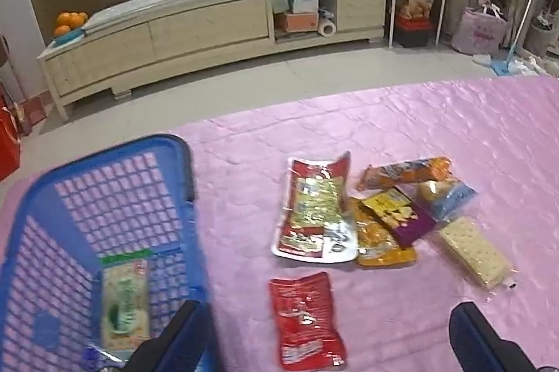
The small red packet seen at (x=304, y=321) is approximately five centimetres in width.
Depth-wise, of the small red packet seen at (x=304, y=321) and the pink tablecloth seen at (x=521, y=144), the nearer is the small red packet.
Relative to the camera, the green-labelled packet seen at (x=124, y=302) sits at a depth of twenty-eight centimetres.
